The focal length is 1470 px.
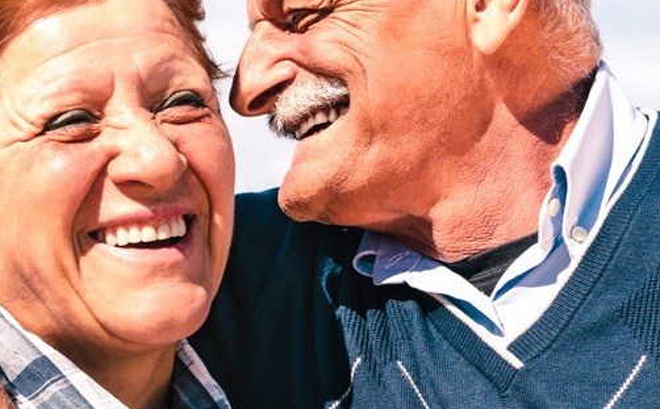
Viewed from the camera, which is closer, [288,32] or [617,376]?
[617,376]

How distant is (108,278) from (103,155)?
217 mm

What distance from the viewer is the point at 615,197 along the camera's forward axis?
304 centimetres

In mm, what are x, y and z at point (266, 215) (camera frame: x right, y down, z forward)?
(-154, 26, 3581)

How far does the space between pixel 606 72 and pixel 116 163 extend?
133cm

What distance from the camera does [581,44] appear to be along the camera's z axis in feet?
11.5

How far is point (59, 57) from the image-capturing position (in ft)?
8.64

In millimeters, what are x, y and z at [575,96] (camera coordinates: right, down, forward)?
(575, -253, 3438)

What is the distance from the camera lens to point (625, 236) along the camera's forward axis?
2992 millimetres

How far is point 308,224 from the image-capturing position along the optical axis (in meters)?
3.51

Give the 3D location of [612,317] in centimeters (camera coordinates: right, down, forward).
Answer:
(56, 22, 289)

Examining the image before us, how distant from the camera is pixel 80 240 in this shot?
2.68m

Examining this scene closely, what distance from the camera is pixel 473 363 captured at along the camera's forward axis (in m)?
2.96

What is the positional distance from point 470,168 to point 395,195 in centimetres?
18

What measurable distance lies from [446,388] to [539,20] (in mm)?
949

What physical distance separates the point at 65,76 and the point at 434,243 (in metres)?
1.03

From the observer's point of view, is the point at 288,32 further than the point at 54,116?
Yes

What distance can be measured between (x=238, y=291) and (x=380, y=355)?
1.47 feet

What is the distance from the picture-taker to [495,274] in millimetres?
3255

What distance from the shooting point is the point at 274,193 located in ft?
12.3

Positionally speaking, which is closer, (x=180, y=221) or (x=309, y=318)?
(x=180, y=221)
